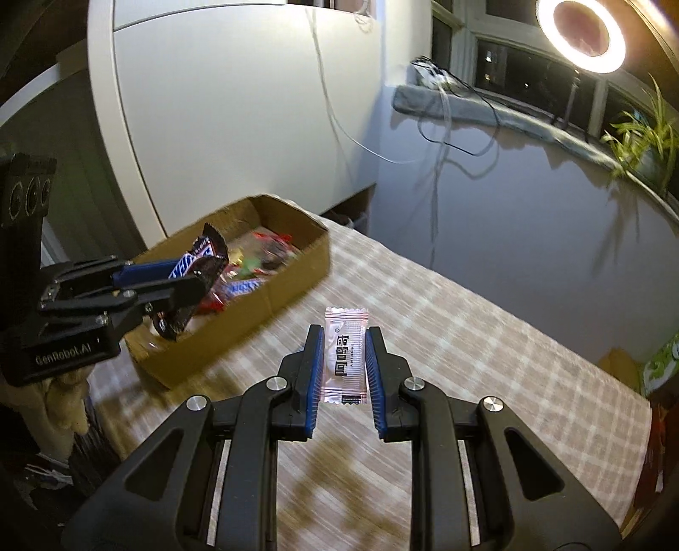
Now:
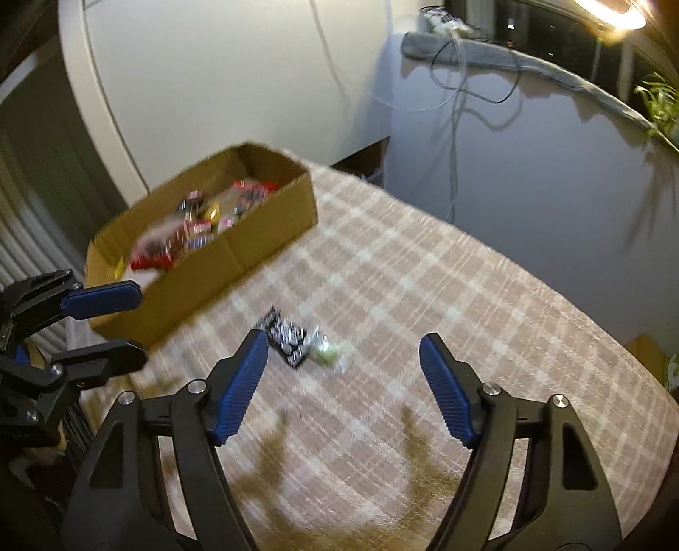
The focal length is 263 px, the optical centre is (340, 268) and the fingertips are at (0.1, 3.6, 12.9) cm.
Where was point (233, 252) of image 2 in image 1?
[269, 299]
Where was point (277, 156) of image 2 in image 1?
[295, 212]
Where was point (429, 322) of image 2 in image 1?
[426, 350]
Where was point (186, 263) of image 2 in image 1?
[233, 307]
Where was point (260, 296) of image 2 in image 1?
[289, 334]
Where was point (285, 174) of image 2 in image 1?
[303, 230]
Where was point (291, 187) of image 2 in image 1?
[317, 246]
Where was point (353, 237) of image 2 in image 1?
[361, 285]
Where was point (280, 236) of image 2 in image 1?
[302, 284]
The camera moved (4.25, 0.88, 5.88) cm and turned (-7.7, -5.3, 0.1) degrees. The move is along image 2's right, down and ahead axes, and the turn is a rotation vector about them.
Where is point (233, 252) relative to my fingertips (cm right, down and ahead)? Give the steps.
Same point in image 1: (269, 299)
Lens distortion: small
Corrected for the turn = (269, 299) rotated by (7.7, 5.3, -0.1) degrees = (295, 263)
Shift in x = 295 − 233 = 62 px
Pixels from centre = 295 − 340 = -45 px
Depth = (focal length × move right − pixels from centre × move ahead) / shift = (263 × 4.25 − (-45) × 5.88) / 62 = (1117.75 − (-264.6)) / 62 = 1382.35 / 62 = 22.3 cm
Right of the camera ≈ -9.7 cm
Down from the camera ≈ -1.4 cm
Offset = (right, down, depth) − fingertips = (-9.7, -1.4, 22.3) − (0.1, 3.6, 12.9) = (-9.8, -5.0, 9.4) cm
Is that point where the fingertips would close? no
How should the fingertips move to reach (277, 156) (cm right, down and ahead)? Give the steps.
Same point in image 1: (295, 212)
Lens distortion: too large to triangulate
Depth ≈ 27.4 cm
Right of the camera ≈ -7.2 cm
Down from the camera ≈ -12.7 cm
Offset = (right, down, depth) − fingertips = (-7.2, -12.7, 27.4) − (0.1, 3.6, 12.9) = (-7.3, -16.3, 14.5) cm
Is that point where the fingertips would close? no
